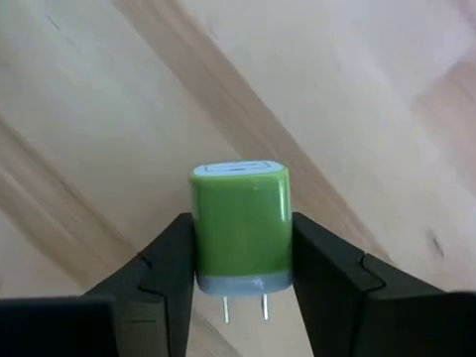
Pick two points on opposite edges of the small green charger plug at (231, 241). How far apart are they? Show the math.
Actual size ≈ 2.6 cm
Edge pixels: (196, 244), (291, 237)
Apparent size = √((291 − 196)² + (244 − 237)²) = 95 px
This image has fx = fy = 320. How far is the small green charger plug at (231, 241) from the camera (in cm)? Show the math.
Depth = focal length × actual size ÷ apparent size = 320 × 2.6 ÷ 95 = 8.8 cm
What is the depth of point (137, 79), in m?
0.119
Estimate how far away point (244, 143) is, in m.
0.124
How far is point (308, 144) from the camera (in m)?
0.126
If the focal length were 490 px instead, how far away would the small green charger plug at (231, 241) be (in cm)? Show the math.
Depth = focal length × actual size ÷ apparent size = 490 × 2.6 ÷ 95 = 13.4 cm
